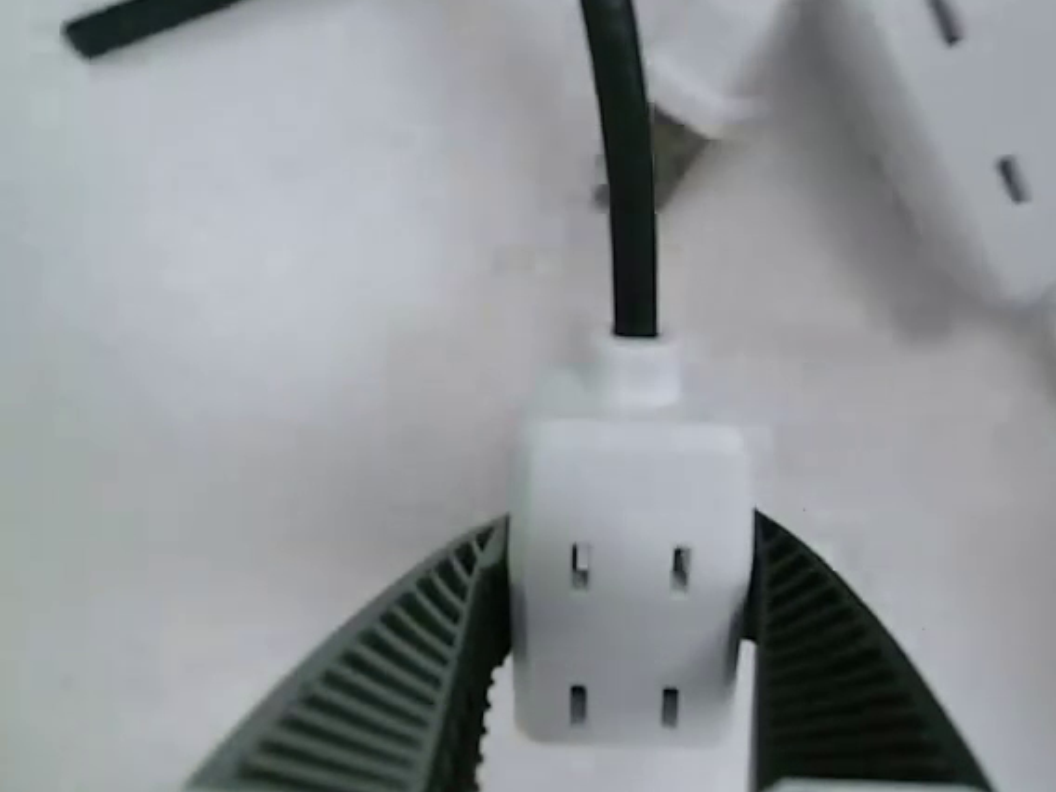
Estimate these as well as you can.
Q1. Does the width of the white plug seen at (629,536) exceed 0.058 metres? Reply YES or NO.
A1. NO

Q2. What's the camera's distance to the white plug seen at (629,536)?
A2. Approximately 0.103 metres.

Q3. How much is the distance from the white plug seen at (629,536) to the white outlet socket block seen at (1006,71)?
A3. My estimate is 0.068 metres.

